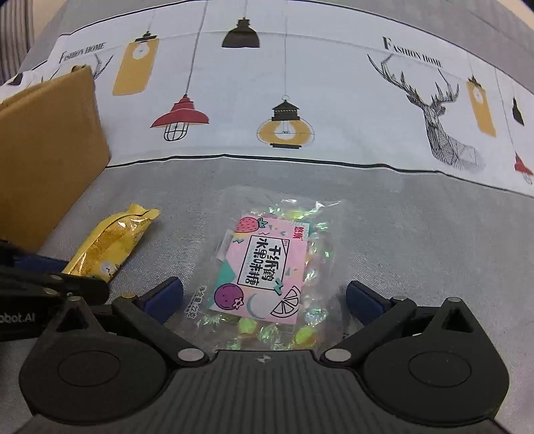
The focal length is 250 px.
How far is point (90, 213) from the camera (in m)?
0.200
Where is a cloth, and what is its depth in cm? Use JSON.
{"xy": [300, 100], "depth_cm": 28.8}
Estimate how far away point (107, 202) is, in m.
0.210
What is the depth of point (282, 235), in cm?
16.4
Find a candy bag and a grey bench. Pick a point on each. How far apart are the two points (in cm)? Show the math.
Candy bag: at (267, 273), depth ≈ 14.3 cm
Grey bench: at (417, 233), depth ≈ 18.2 cm
Gap across the image ≈ 12.9 cm
Depth gap = 18.2 − 14.3 = 3.9 cm
Total distance = √(gap across the image² + depth gap²) = √(12.9² + 3.9²) = 13.5 cm
